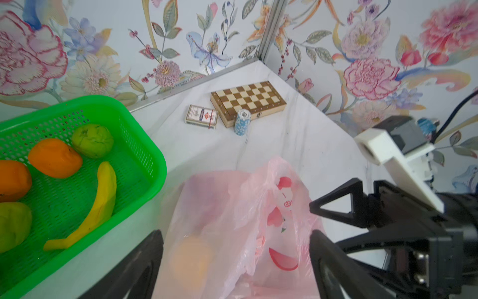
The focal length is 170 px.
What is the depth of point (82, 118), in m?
0.361
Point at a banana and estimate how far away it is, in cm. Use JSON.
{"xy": [101, 204], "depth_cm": 31.1}
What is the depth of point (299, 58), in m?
0.706
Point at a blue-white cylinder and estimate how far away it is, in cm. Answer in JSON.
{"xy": [242, 121], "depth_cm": 46.7}
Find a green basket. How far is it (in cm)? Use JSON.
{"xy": [155, 166], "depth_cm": 33.4}
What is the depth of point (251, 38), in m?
0.704
